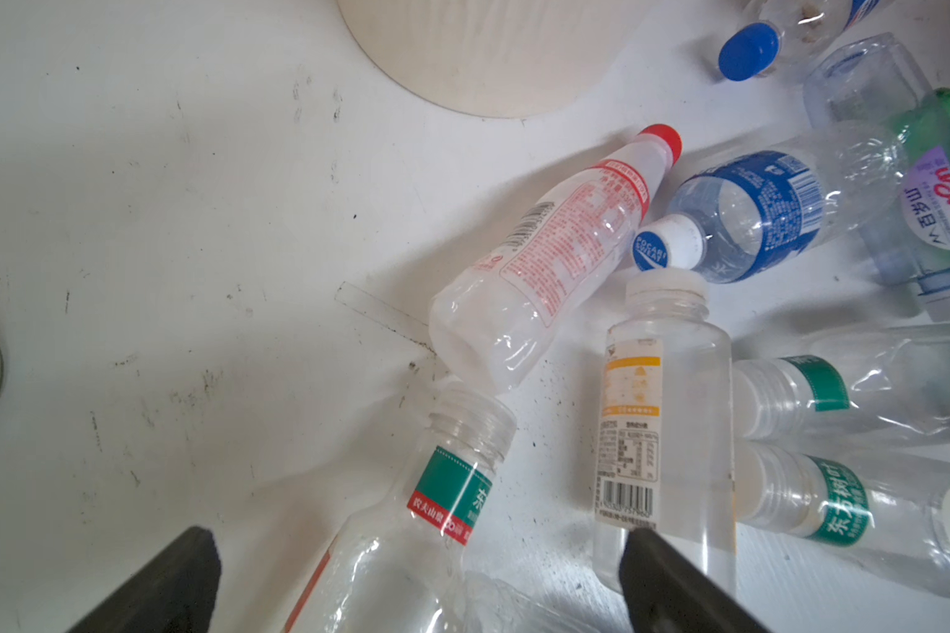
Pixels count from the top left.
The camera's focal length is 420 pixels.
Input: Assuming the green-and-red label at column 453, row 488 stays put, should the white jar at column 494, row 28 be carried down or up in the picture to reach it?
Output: Down
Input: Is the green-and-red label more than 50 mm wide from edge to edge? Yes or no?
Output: No
